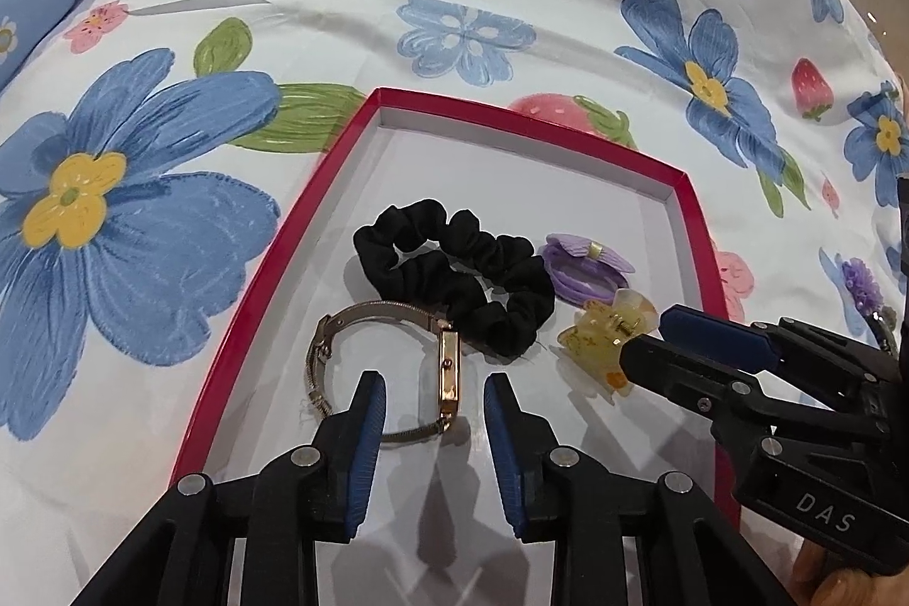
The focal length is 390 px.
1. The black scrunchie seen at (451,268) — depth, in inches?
Maybe 6.4 in.
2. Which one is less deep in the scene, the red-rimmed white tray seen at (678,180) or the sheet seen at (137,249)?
Looks like the sheet.
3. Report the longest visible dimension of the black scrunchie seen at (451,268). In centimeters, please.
That's around 8.7 cm.
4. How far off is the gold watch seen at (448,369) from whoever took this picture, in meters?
Roughly 0.134 m from the viewpoint.
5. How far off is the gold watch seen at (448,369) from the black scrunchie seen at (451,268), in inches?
Approximately 1.8 in.
